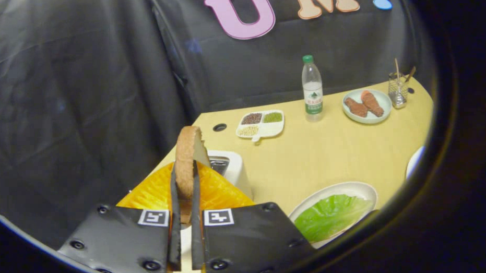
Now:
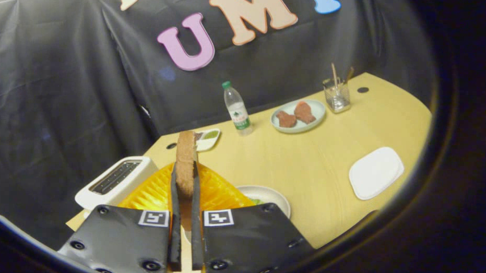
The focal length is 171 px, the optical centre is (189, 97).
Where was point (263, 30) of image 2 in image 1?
[330, 9]
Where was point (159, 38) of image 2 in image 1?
[207, 1]
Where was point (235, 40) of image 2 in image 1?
[301, 14]
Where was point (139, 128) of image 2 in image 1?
[175, 103]
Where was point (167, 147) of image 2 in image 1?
[214, 128]
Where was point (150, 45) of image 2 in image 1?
[194, 8]
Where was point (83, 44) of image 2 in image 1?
[114, 2]
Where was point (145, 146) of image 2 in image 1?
[180, 125]
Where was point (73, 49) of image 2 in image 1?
[102, 6]
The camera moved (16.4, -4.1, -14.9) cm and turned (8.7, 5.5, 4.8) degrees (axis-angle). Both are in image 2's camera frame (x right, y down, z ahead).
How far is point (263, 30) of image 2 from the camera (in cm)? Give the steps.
Same point in image 1: (330, 9)
Lens distortion: too large to triangulate
Depth ≈ 72.3 cm
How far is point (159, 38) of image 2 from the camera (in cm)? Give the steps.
Same point in image 1: (207, 1)
Lens distortion: too large to triangulate
Depth ≈ 96.8 cm
